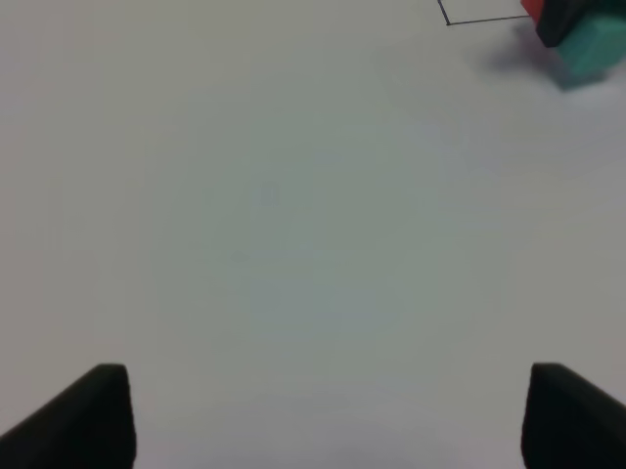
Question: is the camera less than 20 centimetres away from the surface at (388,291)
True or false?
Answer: False

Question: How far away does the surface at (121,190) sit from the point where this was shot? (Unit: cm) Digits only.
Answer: 40.1

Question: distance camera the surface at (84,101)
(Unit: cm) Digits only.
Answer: 44.6

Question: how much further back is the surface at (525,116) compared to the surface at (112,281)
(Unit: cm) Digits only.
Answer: 6.7

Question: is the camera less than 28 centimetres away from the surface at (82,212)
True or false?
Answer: False

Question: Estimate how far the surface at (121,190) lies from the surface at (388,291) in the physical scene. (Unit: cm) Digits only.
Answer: 19.0

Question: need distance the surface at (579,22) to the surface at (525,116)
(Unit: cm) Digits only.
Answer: 7.0

